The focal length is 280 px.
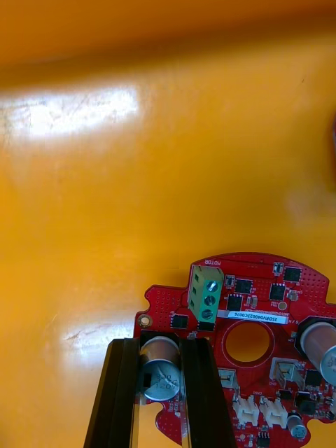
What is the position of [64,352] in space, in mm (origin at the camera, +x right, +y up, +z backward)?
(-50, -70, -141)

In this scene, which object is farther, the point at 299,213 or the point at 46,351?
the point at 46,351

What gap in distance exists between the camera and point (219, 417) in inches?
2.77

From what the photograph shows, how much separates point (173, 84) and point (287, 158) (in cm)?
5.6

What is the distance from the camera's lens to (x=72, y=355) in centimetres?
14.2

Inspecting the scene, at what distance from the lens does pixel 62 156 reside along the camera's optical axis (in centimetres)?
11.6

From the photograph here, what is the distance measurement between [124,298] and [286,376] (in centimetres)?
7.8

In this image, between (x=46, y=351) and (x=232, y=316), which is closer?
(x=232, y=316)

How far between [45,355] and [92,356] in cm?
2.5

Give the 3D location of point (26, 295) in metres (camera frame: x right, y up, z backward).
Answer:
(-0.066, -0.038, -0.133)

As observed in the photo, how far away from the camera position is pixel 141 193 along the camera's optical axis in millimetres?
119

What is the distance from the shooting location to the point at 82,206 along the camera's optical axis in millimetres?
121

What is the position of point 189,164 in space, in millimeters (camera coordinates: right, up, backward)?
(12, 22, -116)

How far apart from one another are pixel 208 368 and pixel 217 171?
0.074 meters

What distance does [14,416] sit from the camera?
15.4cm

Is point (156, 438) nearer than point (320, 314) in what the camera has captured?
No

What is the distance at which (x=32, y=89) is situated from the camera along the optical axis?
109 mm

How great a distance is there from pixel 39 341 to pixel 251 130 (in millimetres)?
143

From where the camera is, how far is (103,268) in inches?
5.05

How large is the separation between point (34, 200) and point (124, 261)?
0.048m

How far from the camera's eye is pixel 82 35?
104mm
